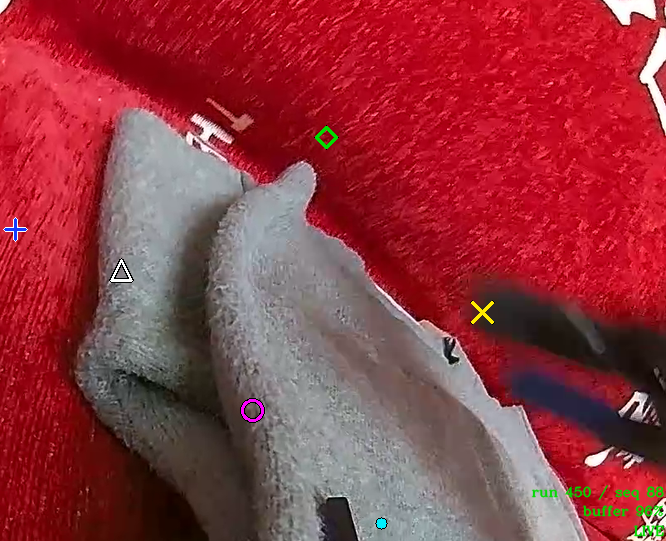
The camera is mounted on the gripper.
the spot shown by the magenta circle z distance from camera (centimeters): 11
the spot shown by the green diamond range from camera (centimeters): 32
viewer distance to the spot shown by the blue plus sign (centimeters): 13
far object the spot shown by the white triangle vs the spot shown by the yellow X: spot shown by the yellow X
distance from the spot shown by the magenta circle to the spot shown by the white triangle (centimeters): 5
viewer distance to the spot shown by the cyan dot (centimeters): 14
